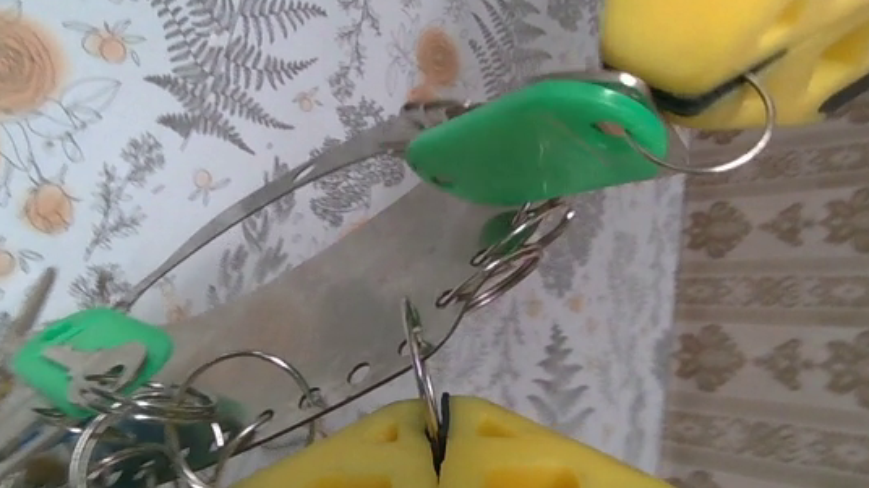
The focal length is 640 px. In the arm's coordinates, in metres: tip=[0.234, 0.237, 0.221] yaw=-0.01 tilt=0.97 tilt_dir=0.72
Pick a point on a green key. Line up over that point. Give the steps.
Green key: pixel (537, 141)
Spot straight below the gripper: (18, 347)
Gap right in the image ≈ 0.005 m
Gap up in the image ≈ 0.042 m
Image right, in the arm's axes = (cos(yaw), sin(yaw)) = (cos(-0.01), sin(-0.01)) = (1.000, -0.010)
Image up, in the arm's axes = (-sin(yaw), cos(yaw)) = (0.010, 1.000)
Move = gap right * image right + gap up * image up = 0.005 * (1.000, -0.010) + 0.042 * (0.010, 1.000) = (0.005, 0.042) m
Target = tip + move = (0.234, 0.237) + (0.005, 0.042) = (0.239, 0.279) m
Distance to move = sqrt(0.005^2 + 0.042^2) = 0.042 m
Lined up before moving (within 0.02 m)? 0.042 >= 0.02, so no
